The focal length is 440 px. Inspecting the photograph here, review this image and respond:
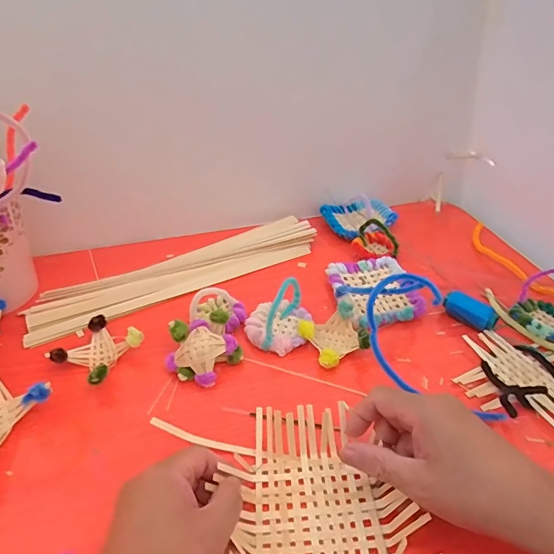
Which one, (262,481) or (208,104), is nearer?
(262,481)

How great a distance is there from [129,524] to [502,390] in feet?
1.051

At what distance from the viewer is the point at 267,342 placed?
434mm

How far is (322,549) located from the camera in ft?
0.979

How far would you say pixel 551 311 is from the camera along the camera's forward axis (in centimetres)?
47.7

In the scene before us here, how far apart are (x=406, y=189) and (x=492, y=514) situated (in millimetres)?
534

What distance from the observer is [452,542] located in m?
0.299

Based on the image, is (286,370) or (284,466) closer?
(284,466)

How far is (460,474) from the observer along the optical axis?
26.3 cm

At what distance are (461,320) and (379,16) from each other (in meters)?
0.392

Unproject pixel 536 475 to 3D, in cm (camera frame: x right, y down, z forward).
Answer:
(15.2, 11.6, 25.9)

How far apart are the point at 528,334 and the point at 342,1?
0.464 m

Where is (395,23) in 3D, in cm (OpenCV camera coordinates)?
(14.8, -31.7, 55.3)

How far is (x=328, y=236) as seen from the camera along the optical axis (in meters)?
0.620

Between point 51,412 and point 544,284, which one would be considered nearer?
point 51,412

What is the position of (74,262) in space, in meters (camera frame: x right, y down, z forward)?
(-0.260, -0.018, 0.569)

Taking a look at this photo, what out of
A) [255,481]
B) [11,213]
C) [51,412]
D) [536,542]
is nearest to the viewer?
[536,542]

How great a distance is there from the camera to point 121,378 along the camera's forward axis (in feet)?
1.391

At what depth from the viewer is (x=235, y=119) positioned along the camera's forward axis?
25.45 inches

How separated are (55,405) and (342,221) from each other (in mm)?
430

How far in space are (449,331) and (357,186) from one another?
1.023 ft

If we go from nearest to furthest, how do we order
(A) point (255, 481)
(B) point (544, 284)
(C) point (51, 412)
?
1. (A) point (255, 481)
2. (C) point (51, 412)
3. (B) point (544, 284)

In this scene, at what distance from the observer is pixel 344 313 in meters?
0.448
